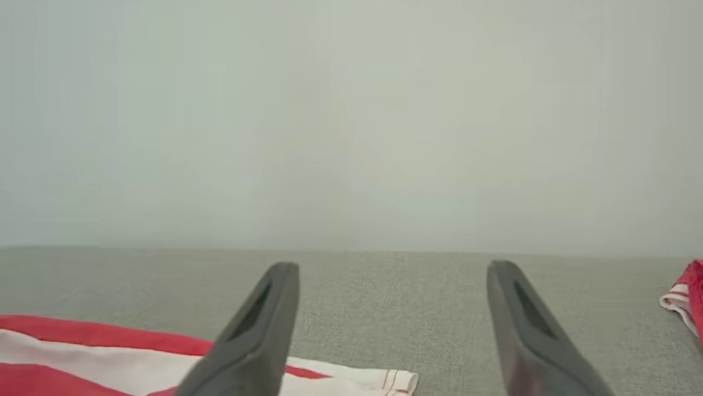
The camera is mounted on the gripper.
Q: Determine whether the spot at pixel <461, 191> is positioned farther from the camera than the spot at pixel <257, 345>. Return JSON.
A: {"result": true}
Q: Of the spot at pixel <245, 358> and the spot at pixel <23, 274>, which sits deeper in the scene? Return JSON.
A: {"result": "spot at pixel <23, 274>"}
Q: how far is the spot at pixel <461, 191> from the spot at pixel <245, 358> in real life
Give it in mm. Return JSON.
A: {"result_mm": 495}
